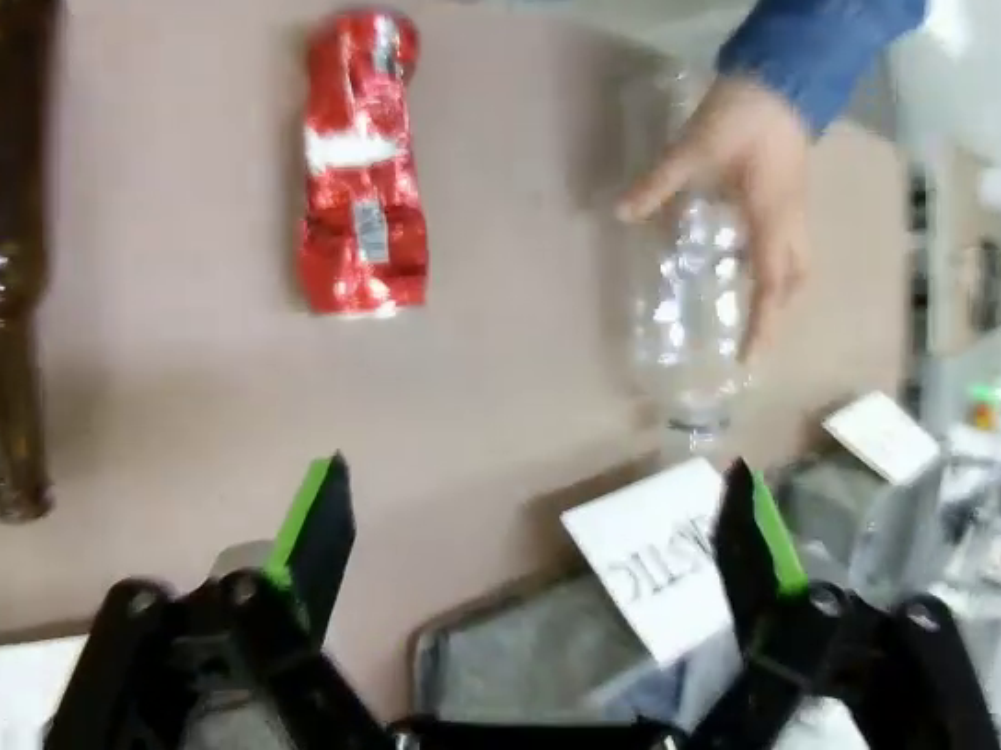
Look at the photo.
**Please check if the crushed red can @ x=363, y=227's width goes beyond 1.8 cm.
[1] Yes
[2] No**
[1]

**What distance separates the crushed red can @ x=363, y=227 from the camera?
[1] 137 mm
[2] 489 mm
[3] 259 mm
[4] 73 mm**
[3]

